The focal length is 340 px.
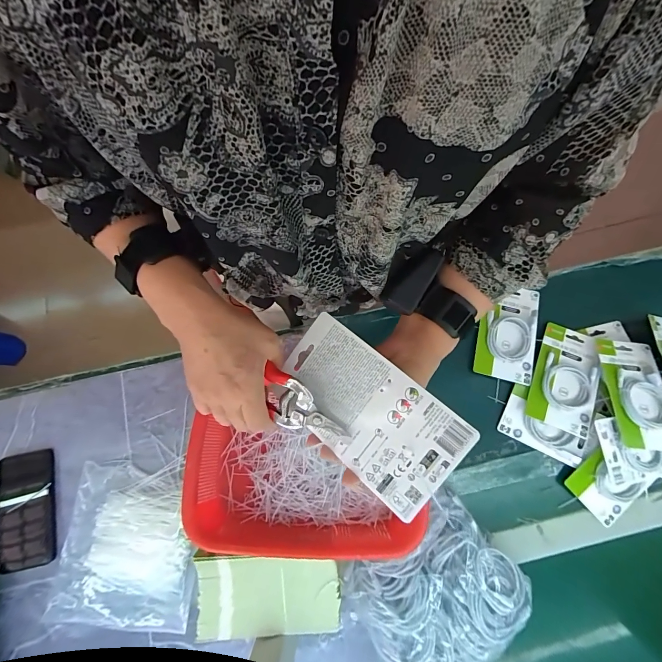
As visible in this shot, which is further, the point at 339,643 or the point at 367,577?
the point at 339,643

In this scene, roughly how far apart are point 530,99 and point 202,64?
0.159m

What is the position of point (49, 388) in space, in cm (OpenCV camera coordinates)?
(-47.9, 9.8, 58.2)

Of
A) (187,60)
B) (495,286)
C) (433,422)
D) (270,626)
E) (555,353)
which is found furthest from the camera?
(555,353)

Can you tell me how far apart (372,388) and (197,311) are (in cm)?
16.8

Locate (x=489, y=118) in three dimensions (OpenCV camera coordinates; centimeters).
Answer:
(7.9, -10.7, 17.1)

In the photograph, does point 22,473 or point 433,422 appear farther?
point 22,473

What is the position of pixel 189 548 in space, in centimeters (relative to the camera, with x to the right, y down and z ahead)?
(-21.7, 33.4, 52.6)

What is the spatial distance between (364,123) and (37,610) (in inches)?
30.68

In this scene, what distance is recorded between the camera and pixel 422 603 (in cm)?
45.9

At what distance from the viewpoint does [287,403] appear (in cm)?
33.0

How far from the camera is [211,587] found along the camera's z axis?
438 millimetres

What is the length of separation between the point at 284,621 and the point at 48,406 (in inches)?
19.85

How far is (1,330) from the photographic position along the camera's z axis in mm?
1391

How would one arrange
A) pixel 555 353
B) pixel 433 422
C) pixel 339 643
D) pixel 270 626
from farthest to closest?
1. pixel 555 353
2. pixel 339 643
3. pixel 270 626
4. pixel 433 422

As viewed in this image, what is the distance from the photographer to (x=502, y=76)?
0.515 ft

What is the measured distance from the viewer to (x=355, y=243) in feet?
0.937

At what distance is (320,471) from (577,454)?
0.423 meters

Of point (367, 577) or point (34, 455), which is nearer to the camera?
point (367, 577)

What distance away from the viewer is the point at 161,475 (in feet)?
1.802

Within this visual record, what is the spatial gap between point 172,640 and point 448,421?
1.856 feet

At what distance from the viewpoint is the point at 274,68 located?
167 mm

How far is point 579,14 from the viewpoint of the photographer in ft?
0.503
